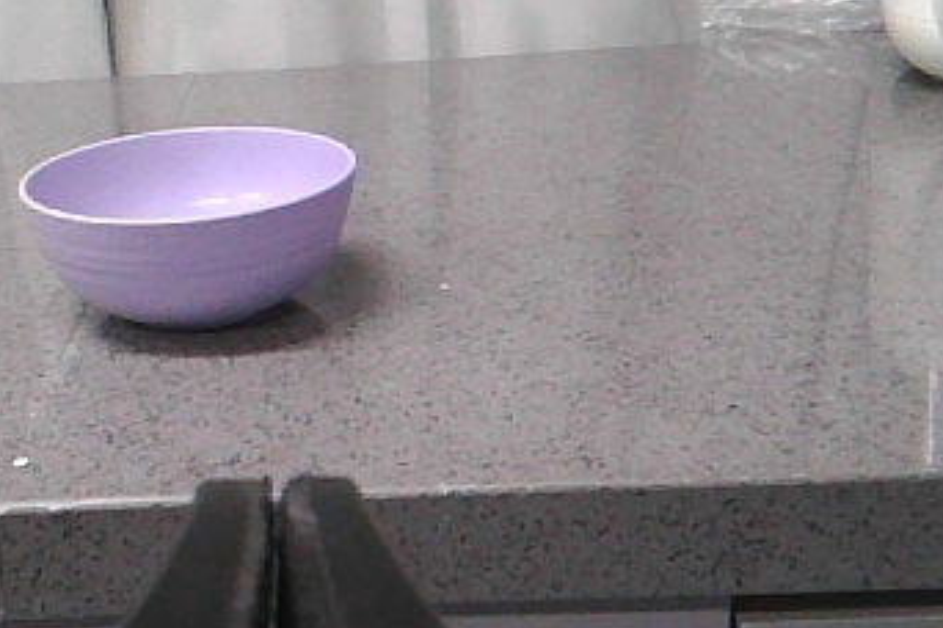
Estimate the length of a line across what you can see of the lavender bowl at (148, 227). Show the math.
True size ≈ 11.3 cm
Edge pixels: (34, 227), (340, 227)
Size in pixels = 340 − 34 = 306 px
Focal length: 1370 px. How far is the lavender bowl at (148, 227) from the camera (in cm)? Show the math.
Depth = focal length × true size / size in pixels = 1370 × 11.3 / 306 = 50.6 cm
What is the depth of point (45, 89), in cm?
98.1
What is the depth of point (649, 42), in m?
0.997
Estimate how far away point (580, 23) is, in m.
0.997
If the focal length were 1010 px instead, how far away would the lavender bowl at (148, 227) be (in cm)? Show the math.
Depth = focal length × true size / size in pixels = 1010 × 11.3 / 306 = 37.3 cm
